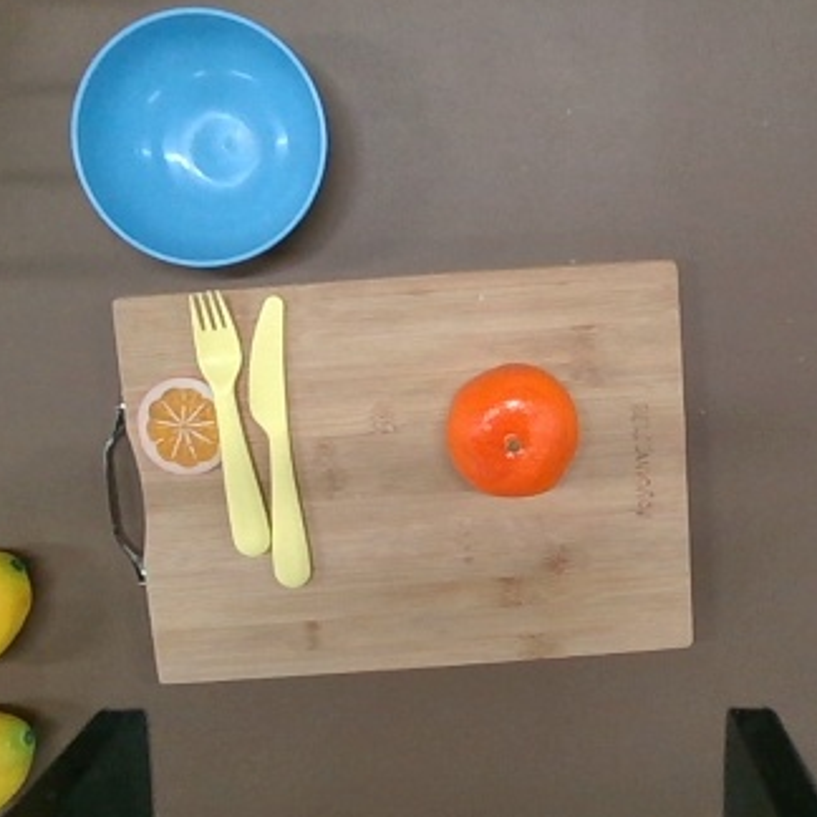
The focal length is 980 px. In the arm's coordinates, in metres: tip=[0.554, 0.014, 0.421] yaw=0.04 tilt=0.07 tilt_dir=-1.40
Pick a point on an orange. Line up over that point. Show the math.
Orange: at (513, 414)
Where the gripper would land: (478, 355)
Error right in the image ≈ 0.019 m
Error up in the image ≈ -0.024 m
Image right, in the arm's axes = (cos(yaw), sin(yaw)) = (cos(0.04), sin(0.04)) = (0.999, 0.040)
Image up, in the arm's axes = (-sin(yaw), cos(yaw)) = (-0.040, 0.999)
Move = error right × image right + error up × image up = 0.019 × (0.999, 0.040) + (-0.024) × (-0.040, 0.999) = (0.020, -0.023) m
Goal = tip + move = (0.554, 0.014) + (0.020, -0.023) = (0.574, -0.009) m
Distance to move = √(0.020² + (-0.023)²) = 0.030 m
Lined up to begin with (within 0.02 m)? 0.030 ≥ 0.02, so no
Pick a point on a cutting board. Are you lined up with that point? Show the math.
Cutting board: at (434, 576)
Where the gripper would land: (478, 355)
Error right in the image ≈ -0.029 m
Error up in the image ≈ -0.133 m
Image right, in the arm's axes = (cos(yaw), sin(yaw)) = (cos(0.04), sin(0.04)) = (0.999, 0.040)
Image up, in the arm's axes = (-sin(yaw), cos(yaw)) = (-0.040, 0.999)
Move = error right × image right + error up × image up = -0.029 × (0.999, 0.040) + (-0.133) × (-0.040, 0.999) = (-0.024, -0.134) m
Goal = tip + move = (0.554, 0.014) + (-0.024, -0.134) = (0.530, -0.120) m
Distance to move = √((-0.024)² + (-0.134)²) = 0.136 m
Lined up (within 0.02 m)? 0.136 ≥ 0.02, so no
